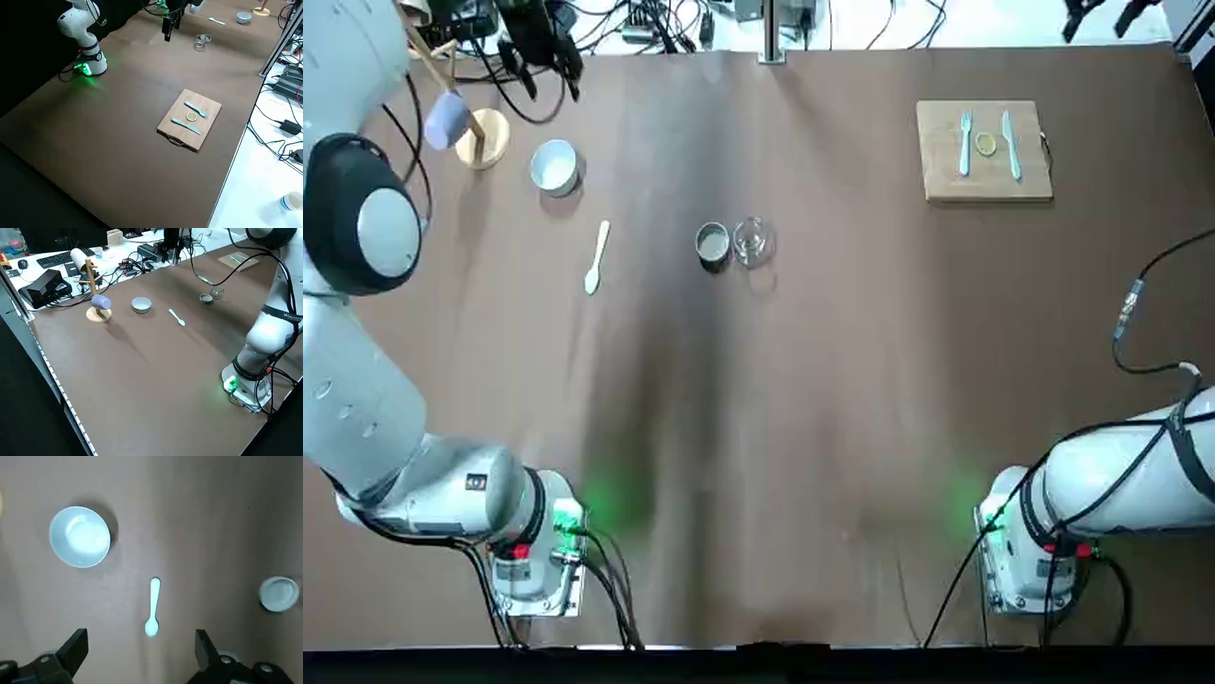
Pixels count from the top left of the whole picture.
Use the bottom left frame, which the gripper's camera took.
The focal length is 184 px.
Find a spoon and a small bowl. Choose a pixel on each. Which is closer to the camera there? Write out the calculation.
Spoon: pixel (152, 607), depth ≈ 45.1 cm
Small bowl: pixel (80, 536), depth ≈ 40.0 cm
Depths: 40.0 < 45.1
Closer to the camera: small bowl
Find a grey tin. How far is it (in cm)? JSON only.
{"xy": [278, 593], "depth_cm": 43.6}
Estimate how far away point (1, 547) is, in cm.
41.3
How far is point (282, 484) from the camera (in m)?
0.37
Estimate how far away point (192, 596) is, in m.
0.44
